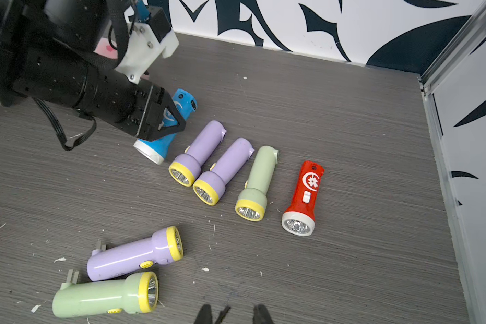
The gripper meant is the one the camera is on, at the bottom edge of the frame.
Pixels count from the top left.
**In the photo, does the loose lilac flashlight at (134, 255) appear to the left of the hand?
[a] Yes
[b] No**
a

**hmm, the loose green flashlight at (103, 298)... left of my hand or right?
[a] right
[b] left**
b

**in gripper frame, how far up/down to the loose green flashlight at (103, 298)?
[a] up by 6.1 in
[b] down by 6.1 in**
b

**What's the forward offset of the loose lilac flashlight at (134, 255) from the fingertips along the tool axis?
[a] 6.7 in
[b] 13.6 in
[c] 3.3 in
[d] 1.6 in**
a

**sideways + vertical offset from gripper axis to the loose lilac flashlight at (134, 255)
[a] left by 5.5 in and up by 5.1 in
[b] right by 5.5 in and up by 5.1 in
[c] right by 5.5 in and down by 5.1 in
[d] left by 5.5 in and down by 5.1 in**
d

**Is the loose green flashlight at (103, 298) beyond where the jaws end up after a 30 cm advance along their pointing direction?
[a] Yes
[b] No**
b

